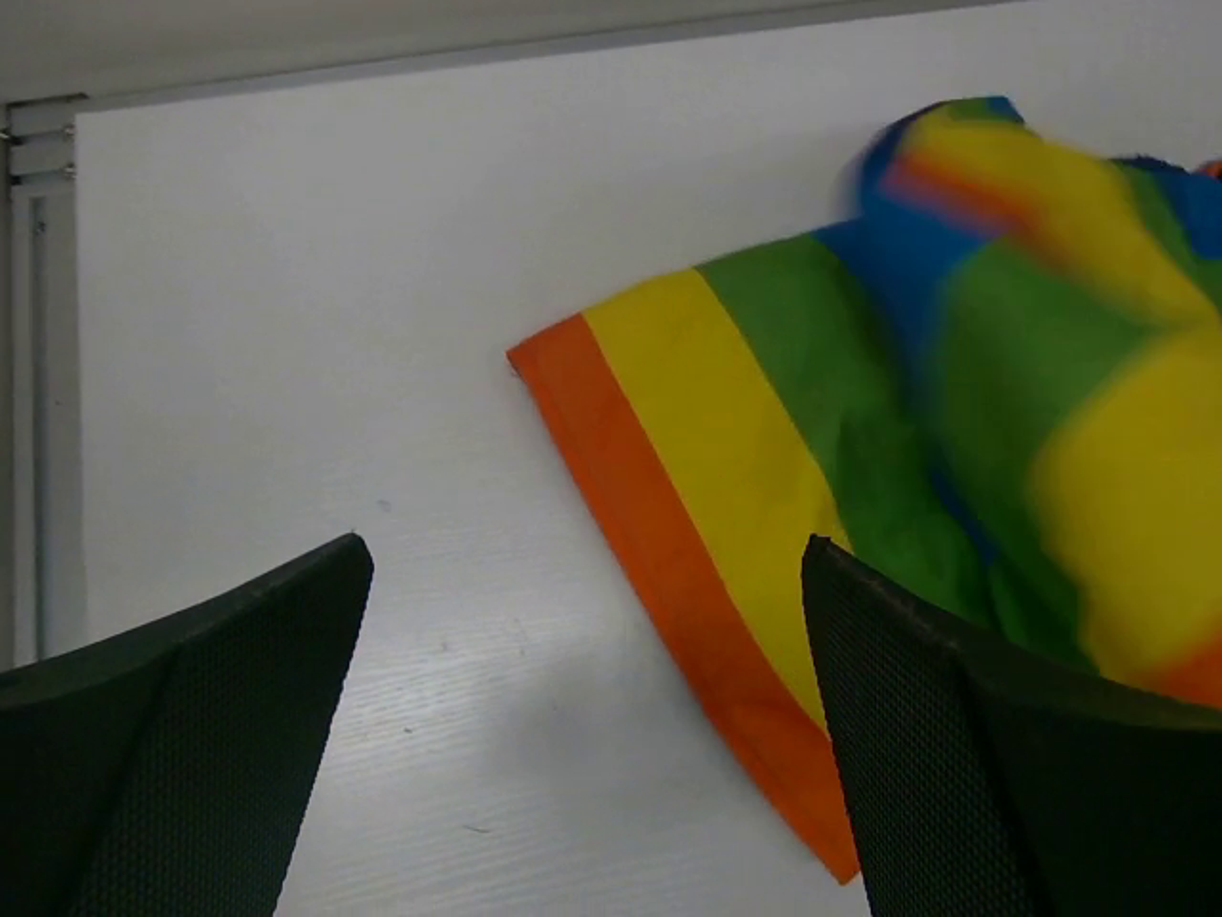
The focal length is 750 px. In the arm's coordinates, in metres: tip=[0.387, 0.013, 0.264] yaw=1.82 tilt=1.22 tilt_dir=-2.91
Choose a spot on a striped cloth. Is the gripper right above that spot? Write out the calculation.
Striped cloth: pixel (860, 419)
Going straight down, the gripper lands at: (574, 659)
Gap right in the image ≈ 0.147 m
Gap up in the image ≈ 0.122 m
Image right, in the arm's axes = (cos(yaw), sin(yaw)) = (cos(1.82), sin(1.82)) = (-0.247, 0.969)
Image up, in the arm's axes = (-sin(yaw), cos(yaw)) = (-0.969, -0.247)
Move = gap right × image right + gap up × image up = 0.147 × (-0.247, 0.969) + 0.122 × (-0.969, -0.247) = (-0.155, 0.112) m
Target = tip + move = (0.387, 0.013) + (-0.155, 0.112) = (0.232, 0.125) m
Distance to move = √((-0.155)² + 0.112²) = 0.191 m
Lined up (within 0.02 m)? 0.191 ≥ 0.02, so no
